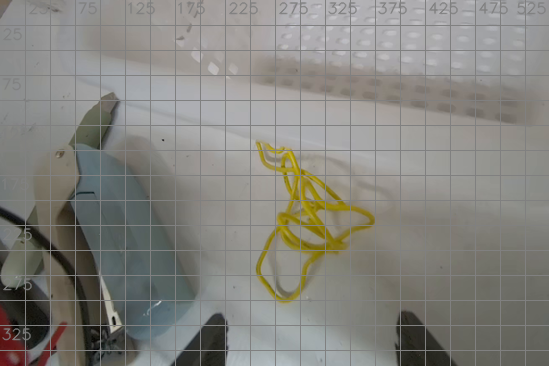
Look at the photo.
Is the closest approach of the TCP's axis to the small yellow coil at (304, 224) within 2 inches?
Yep

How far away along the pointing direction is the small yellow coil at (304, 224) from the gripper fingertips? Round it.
3 inches forward.

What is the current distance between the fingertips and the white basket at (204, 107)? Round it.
The fingertips are 3 inches from the white basket at (204, 107).

